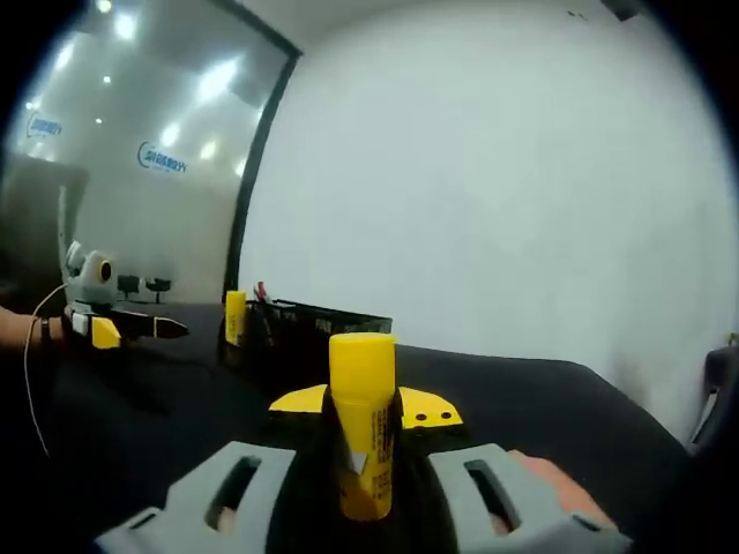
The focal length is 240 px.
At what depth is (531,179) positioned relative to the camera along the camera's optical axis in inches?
19.28

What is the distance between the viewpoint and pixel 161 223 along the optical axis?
662 mm

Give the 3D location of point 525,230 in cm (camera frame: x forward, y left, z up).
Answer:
(49.8, -38.7, 11.1)

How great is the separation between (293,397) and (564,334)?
617 mm

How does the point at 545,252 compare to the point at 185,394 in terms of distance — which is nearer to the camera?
the point at 185,394

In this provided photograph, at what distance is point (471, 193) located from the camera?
0.57 m

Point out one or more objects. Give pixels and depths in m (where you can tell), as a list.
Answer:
- holder (306,323): 0.334 m
- glass partition (139,150)

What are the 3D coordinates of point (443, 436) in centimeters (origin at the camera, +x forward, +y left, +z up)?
(6.4, -2.5, -5.2)

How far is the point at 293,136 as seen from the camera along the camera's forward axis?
90.9cm

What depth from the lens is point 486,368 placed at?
1.372ft

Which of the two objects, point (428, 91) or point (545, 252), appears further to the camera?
point (428, 91)

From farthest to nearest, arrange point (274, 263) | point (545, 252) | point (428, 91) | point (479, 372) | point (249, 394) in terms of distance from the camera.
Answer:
point (274, 263) > point (428, 91) > point (545, 252) > point (479, 372) > point (249, 394)

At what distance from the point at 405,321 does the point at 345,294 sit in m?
0.20

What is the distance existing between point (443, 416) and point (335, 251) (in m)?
0.69

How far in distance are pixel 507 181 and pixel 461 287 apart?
0.31 metres

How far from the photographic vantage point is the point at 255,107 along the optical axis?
36.86 inches

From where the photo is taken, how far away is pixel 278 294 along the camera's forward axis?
844mm

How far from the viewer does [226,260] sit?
3.122ft
